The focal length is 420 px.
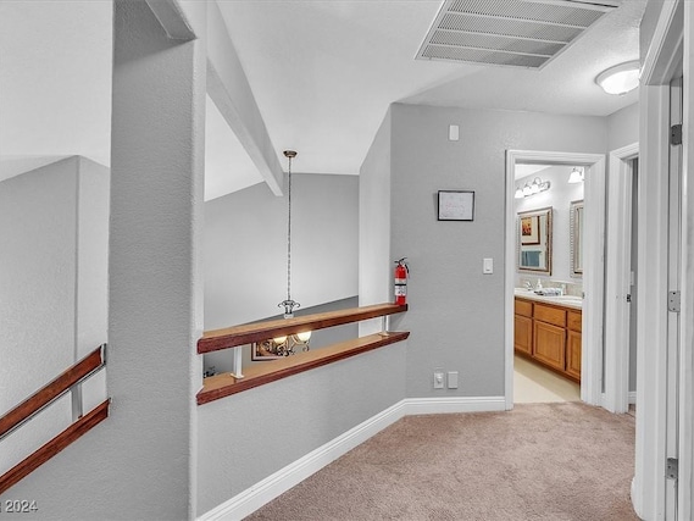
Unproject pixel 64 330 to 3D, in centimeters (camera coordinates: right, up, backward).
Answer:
(-189, -46, -285)

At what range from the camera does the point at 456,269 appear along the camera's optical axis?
3124 mm

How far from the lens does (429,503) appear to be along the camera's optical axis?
2.00m

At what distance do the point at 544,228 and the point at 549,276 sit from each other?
0.62m

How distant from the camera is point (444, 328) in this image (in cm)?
312

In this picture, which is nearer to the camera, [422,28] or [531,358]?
[422,28]

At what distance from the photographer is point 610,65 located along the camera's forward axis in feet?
7.82

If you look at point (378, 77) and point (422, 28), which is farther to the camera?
point (378, 77)

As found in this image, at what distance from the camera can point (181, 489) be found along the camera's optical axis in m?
1.56

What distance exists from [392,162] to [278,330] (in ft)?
5.36

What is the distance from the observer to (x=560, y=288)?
500cm

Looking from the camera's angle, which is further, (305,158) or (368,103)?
(305,158)

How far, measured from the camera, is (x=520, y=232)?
6047mm

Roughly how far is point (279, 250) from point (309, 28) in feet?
13.1

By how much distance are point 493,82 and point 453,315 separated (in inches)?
64.6

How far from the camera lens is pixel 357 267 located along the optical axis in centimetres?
596

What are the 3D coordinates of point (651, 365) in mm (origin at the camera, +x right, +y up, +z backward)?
(1286, -442, -1725)

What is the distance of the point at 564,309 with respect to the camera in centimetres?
394

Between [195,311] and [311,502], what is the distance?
1.11 m

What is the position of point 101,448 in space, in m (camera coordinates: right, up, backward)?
(-0.87, -0.67, -1.52)

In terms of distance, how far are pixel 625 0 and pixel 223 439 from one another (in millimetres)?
2540

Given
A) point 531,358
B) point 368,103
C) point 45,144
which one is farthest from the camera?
point 531,358

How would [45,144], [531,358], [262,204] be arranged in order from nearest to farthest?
[45,144], [531,358], [262,204]
